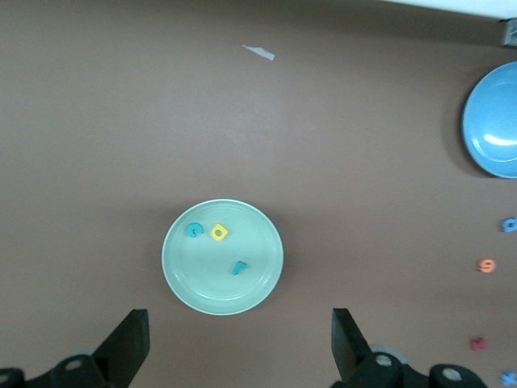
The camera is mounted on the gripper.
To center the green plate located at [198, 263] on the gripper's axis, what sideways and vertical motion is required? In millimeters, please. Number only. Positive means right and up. -97, -81
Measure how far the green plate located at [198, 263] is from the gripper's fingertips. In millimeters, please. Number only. 384
